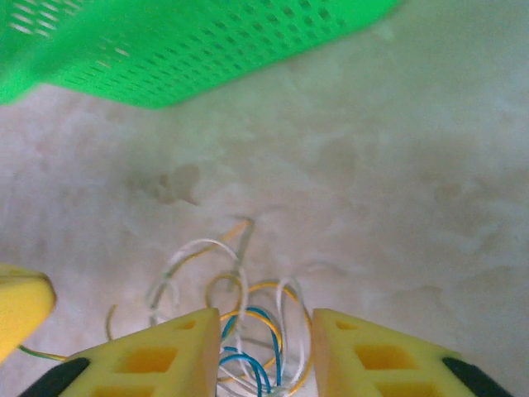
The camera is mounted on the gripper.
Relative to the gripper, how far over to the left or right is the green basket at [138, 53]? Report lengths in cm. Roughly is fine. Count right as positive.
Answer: -6
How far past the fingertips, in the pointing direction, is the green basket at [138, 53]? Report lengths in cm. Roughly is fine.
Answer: 9
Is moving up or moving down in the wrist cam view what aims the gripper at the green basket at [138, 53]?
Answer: up
